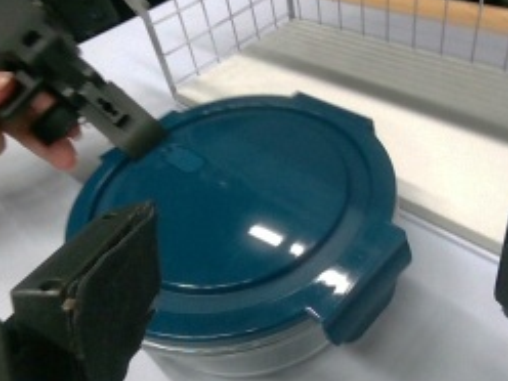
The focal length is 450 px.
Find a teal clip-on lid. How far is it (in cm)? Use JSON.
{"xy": [246, 201], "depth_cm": 19.0}
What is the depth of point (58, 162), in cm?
27.1
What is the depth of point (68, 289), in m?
0.065
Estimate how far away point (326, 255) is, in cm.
16.6
